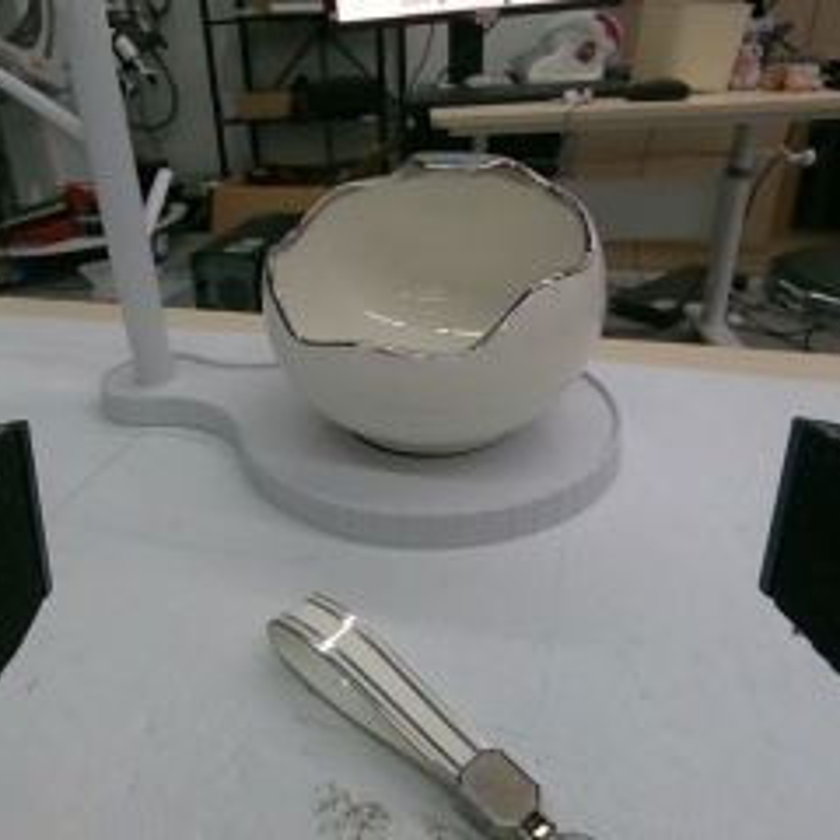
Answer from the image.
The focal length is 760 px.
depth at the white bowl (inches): 13.8
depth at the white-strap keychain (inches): 8.4
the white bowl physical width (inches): 5.1
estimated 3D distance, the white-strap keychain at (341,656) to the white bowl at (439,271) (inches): 7.8
